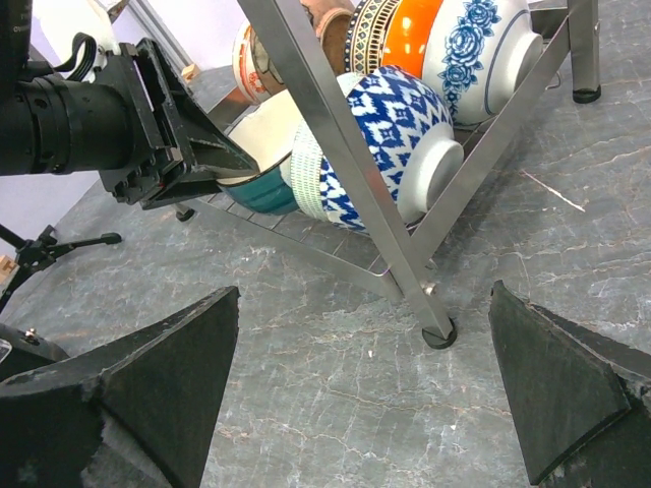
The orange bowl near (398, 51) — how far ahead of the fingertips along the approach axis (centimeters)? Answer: About 22.9cm.
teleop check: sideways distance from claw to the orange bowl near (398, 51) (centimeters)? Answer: 2.3cm right.
